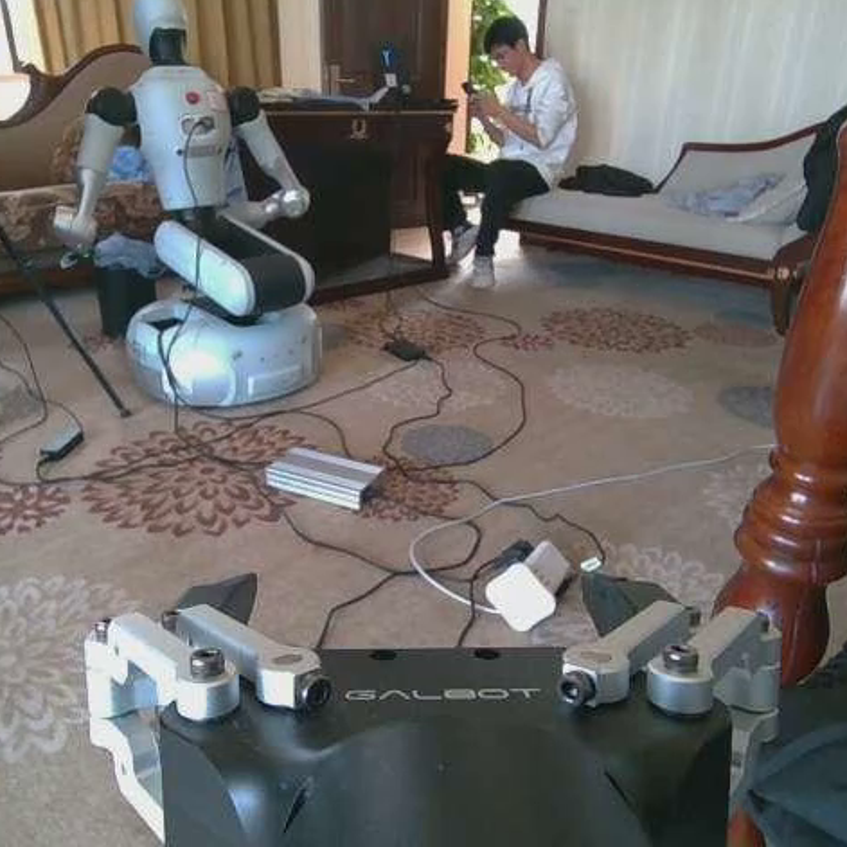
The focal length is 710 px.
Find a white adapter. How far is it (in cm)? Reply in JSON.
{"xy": [520, 594], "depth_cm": 121.4}
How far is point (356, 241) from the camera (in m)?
3.202
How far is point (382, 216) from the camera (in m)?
3.240
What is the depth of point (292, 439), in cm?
189.5
